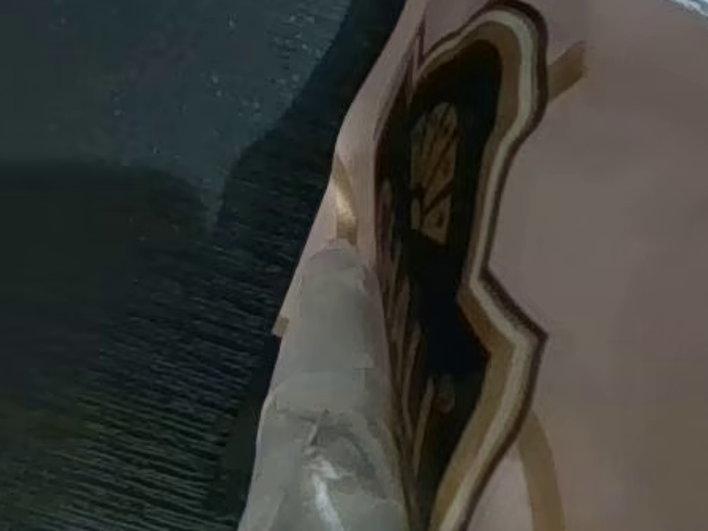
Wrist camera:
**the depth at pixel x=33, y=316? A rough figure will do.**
around 12 centimeters

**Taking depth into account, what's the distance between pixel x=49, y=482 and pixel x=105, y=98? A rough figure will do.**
around 5 centimeters

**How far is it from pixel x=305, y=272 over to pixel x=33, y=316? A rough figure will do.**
around 3 centimeters

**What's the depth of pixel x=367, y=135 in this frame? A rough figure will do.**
around 11 centimeters

